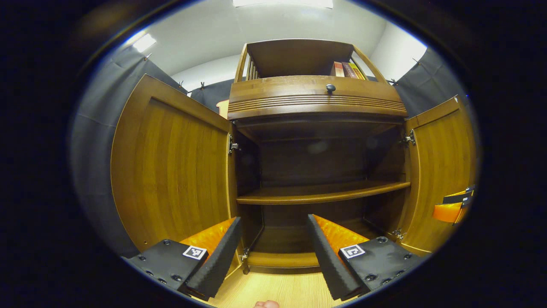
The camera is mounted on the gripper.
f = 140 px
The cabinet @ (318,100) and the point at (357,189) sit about 29.9 cm from each other.
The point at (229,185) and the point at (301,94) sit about 32.5 cm from each other.
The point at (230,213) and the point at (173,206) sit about 18.2 cm from each other.
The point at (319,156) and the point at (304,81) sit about 42.7 cm from each other.
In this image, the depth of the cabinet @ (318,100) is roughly 31.3 cm.
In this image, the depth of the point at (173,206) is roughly 15.6 cm.
